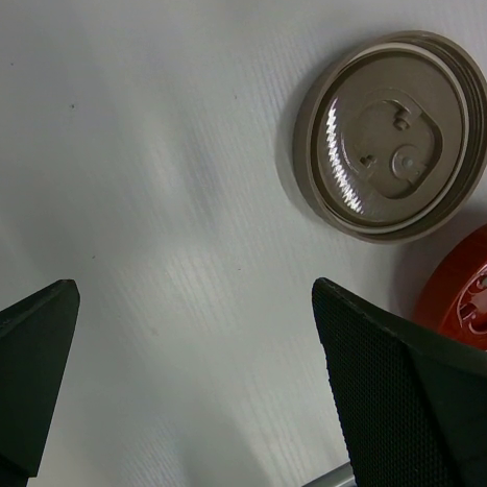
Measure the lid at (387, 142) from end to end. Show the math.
Real size ≈ 11.6 cm
Endpoints: (324, 218), (464, 52)
Apparent size = √((464 - 324)² + (218 - 52)²) = 217 px
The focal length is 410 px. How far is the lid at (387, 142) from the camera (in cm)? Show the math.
Depth = focal length · real size / apparent size = 410 · 11.6 / 217 = 21.9 cm
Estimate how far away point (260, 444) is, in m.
0.277
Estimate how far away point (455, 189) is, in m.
0.246
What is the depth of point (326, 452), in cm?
29.0
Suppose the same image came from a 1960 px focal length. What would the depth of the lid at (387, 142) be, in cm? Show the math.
Depth = focal length · real size / apparent size = 1960 · 11.6 / 217 = 104.8 cm
